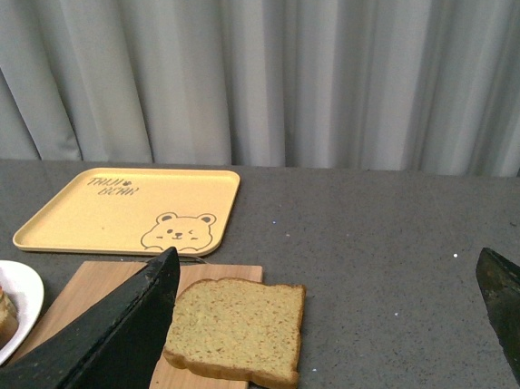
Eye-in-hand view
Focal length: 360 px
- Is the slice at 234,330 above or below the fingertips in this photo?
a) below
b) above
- a
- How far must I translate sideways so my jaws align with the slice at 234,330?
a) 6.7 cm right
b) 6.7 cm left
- b
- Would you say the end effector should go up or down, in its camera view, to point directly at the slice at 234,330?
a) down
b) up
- a
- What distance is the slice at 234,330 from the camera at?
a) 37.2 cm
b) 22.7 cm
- a
